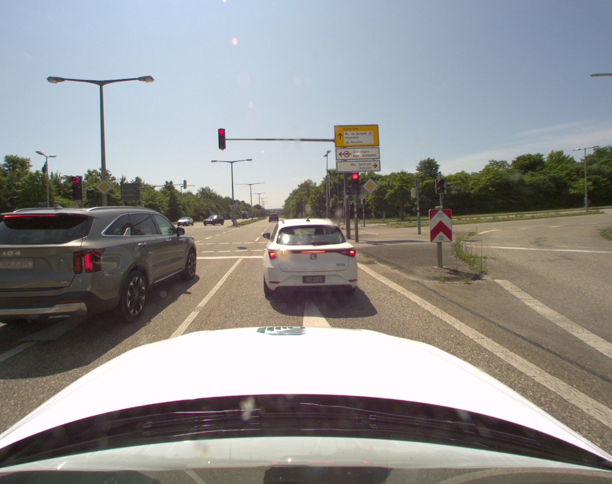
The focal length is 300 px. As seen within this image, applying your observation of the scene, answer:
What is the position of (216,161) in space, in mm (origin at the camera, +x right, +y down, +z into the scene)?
(-12473, -10906, 38756)

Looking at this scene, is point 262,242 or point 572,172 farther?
point 572,172

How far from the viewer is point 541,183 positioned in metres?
59.2

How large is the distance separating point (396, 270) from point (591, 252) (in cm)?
754

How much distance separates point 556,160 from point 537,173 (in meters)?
15.1

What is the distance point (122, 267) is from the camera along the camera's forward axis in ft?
12.8

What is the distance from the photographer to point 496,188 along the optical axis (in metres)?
60.4

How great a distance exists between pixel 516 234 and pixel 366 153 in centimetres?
943

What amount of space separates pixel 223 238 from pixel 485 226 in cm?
2093

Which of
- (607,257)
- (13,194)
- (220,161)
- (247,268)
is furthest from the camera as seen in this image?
(13,194)

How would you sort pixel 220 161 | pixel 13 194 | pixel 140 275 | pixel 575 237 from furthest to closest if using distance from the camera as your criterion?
1. pixel 13 194
2. pixel 220 161
3. pixel 575 237
4. pixel 140 275

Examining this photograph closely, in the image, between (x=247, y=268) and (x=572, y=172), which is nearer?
(x=247, y=268)

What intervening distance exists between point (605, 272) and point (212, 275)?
9.10m

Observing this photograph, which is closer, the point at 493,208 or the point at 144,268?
the point at 144,268

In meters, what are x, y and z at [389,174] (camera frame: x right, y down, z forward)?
(17.86, -14.72, 66.25)

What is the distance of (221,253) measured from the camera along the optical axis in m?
11.8

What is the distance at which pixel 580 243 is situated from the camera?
43.9 feet

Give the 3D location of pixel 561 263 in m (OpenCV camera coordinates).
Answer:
(6.78, 0.51, 8.83)

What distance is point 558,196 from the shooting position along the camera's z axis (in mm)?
60713

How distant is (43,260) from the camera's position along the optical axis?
10.7 feet

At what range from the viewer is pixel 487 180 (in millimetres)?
59689

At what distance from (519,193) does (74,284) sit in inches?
2813

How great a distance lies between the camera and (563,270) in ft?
25.5
